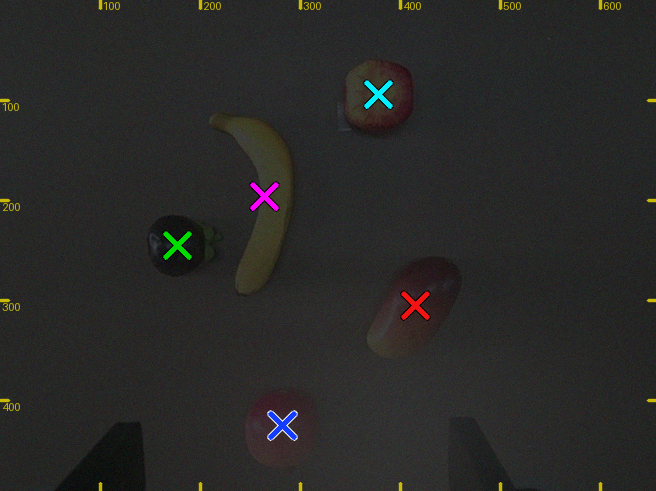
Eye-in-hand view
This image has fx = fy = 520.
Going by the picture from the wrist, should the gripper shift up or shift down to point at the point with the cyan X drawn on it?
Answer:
up
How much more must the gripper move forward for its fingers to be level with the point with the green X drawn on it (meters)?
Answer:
0.350 meters
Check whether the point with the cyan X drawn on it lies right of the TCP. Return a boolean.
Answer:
true
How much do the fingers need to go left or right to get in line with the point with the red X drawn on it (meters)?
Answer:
right 0.091 meters
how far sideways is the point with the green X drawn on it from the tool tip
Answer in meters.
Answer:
left 0.143 meters
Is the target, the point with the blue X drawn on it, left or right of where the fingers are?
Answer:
left
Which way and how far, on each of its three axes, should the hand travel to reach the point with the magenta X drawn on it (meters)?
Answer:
left 0.058 meters, up 0.071 meters and forward 0.365 meters
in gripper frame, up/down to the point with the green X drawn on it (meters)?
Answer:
up 0.022 meters
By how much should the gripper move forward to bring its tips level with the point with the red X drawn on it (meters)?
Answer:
0.343 meters
